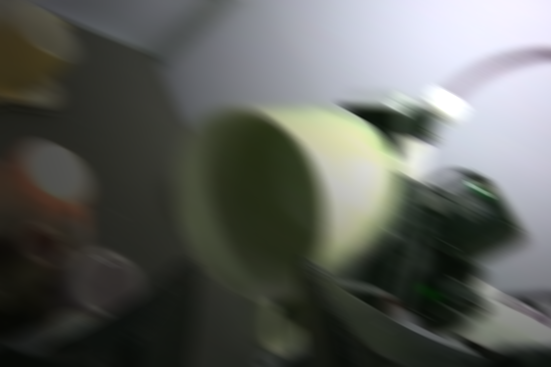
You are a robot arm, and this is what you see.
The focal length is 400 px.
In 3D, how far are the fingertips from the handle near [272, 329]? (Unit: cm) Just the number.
6.5
